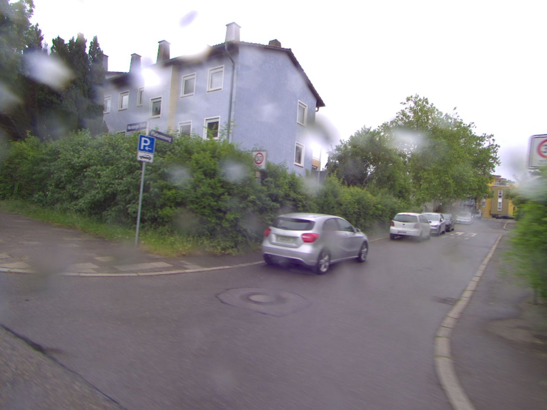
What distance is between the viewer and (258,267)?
29.1 feet

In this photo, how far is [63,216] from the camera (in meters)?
12.2

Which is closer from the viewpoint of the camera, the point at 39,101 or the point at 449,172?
the point at 39,101

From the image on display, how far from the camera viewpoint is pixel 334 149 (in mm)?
26513

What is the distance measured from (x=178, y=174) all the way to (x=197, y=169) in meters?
0.52

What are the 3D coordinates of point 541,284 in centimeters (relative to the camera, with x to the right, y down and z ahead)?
(438, 125, 524)

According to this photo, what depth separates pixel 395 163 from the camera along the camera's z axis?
24407 millimetres

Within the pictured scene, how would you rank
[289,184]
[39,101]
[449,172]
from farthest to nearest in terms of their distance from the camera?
[449,172] → [39,101] → [289,184]

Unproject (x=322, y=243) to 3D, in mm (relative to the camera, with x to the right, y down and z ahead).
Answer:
(1209, 920, 8243)

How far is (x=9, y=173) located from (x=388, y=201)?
20375mm

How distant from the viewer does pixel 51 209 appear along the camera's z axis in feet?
45.5

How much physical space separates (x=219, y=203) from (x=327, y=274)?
3.51 metres

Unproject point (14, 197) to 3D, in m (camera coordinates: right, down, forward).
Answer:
(-12.06, -0.32, 16.50)

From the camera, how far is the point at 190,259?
28.8ft

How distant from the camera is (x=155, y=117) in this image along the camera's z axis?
21.1m

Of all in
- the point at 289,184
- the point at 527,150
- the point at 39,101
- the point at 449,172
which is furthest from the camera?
the point at 449,172

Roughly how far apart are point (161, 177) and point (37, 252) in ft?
11.0

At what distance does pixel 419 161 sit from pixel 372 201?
3054 cm

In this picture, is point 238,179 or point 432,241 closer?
point 238,179

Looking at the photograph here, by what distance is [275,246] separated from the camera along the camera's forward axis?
8543mm

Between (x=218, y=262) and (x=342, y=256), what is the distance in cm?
334

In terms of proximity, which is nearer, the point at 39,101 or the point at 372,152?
the point at 39,101

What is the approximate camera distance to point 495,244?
17891 millimetres
